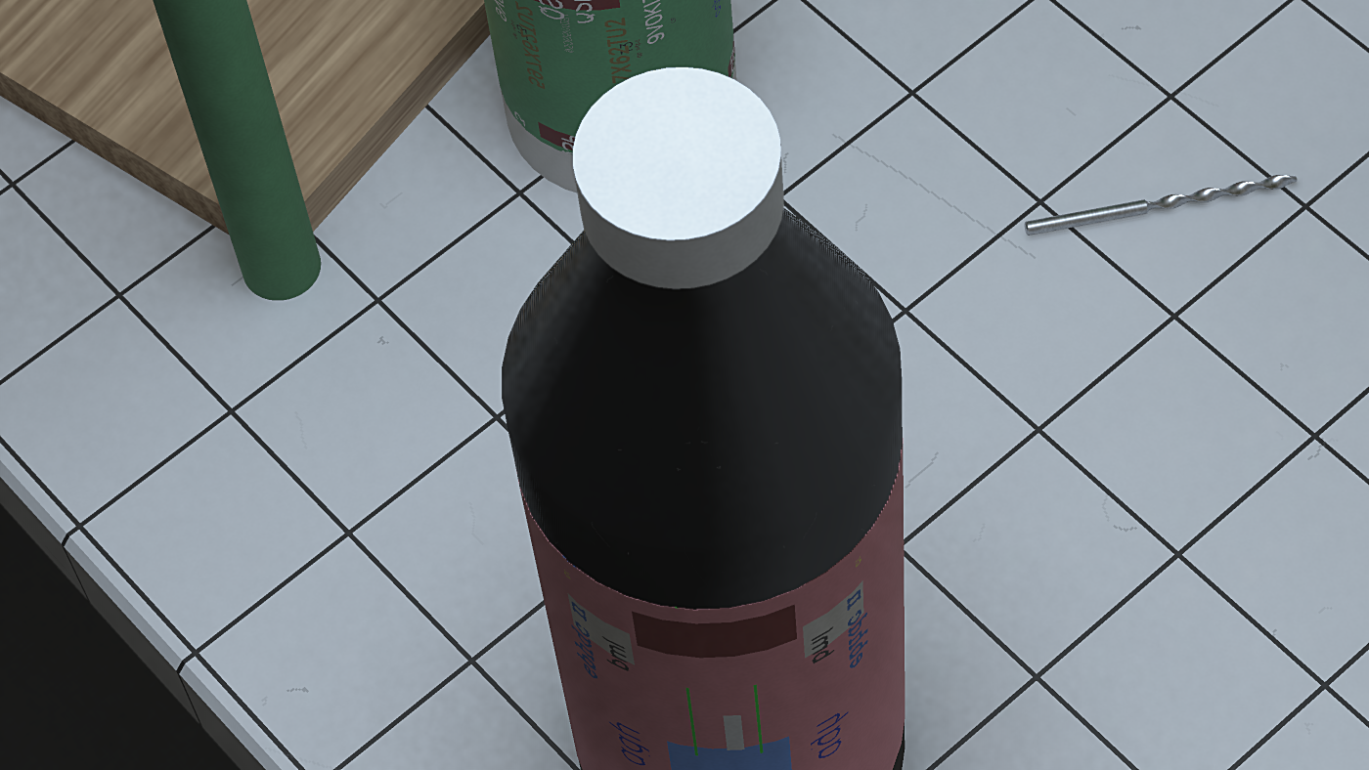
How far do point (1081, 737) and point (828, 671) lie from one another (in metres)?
0.102

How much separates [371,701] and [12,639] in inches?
32.27

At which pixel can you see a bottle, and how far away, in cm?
(711, 452), 50.5 cm

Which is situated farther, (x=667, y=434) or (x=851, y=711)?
(x=851, y=711)

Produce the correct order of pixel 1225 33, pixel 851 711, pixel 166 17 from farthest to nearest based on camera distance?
1. pixel 1225 33
2. pixel 166 17
3. pixel 851 711

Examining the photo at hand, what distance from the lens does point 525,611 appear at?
0.672 meters

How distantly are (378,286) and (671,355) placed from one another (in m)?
0.228

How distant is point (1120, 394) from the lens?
2.260 feet

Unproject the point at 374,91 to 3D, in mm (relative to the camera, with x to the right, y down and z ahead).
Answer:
(-68, -64, 725)

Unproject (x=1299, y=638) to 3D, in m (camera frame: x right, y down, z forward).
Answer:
(0.122, 0.050, 0.658)

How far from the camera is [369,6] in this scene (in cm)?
73.7

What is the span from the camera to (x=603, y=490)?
0.514 metres

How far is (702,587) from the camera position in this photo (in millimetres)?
526

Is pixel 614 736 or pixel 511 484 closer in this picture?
pixel 614 736

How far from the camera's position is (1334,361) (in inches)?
27.16

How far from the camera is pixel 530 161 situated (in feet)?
2.378

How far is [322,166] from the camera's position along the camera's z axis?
716mm

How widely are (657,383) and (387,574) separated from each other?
0.192 m
